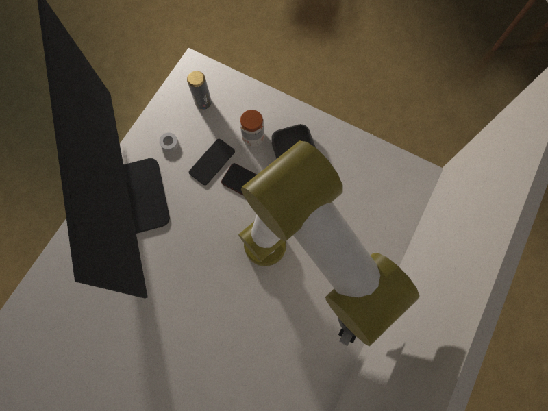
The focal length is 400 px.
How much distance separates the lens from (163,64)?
2338mm

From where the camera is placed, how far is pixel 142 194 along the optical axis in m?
1.192

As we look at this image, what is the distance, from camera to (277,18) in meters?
2.432

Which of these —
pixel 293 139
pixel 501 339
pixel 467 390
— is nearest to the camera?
pixel 467 390

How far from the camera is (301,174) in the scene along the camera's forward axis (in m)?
0.492

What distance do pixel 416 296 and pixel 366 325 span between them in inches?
3.44

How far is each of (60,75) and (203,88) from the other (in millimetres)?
429

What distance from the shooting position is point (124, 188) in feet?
3.548

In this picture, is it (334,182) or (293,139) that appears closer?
(334,182)

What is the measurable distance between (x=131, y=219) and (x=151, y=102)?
0.427m

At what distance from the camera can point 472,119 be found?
2236mm

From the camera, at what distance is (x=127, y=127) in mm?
2219

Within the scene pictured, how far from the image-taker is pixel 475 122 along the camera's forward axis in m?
2.230

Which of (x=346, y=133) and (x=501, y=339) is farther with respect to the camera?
(x=501, y=339)

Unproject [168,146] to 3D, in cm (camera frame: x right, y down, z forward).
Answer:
(-32.1, -17.7, 122.7)

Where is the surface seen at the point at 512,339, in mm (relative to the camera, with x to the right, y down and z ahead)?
(1120, 628, 1899)

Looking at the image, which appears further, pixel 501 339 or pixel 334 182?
pixel 501 339

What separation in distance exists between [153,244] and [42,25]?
598 millimetres

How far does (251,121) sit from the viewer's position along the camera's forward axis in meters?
1.149

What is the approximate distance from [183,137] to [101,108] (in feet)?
0.851

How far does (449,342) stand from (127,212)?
805mm

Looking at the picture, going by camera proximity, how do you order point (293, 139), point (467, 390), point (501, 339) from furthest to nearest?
point (501, 339)
point (293, 139)
point (467, 390)

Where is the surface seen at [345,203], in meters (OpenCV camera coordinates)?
(0.211, -0.005, 1.195)
